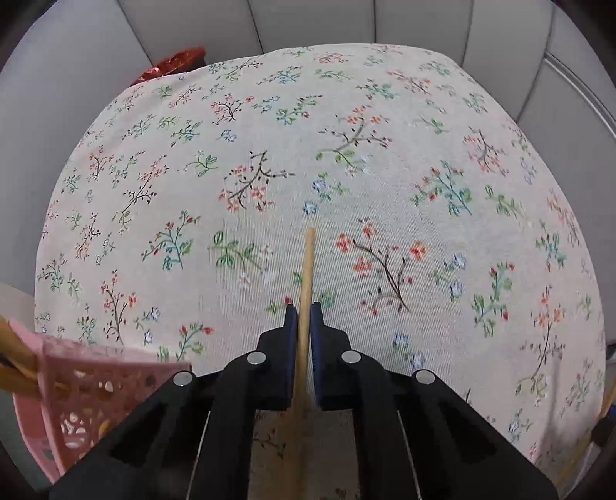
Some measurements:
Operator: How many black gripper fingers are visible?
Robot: Two
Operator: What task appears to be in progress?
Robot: Handling a thin wooden stick
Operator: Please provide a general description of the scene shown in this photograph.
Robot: A black two-fingered gripper holds a slender wooden stick above a surface covered with a white cloth bearing a floral pattern. A pink perforated container with wooden items inside stands at the lower left. Grey panels and a small red object are visible beyond the cloth.
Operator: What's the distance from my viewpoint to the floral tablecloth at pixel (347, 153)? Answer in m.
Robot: 0.159
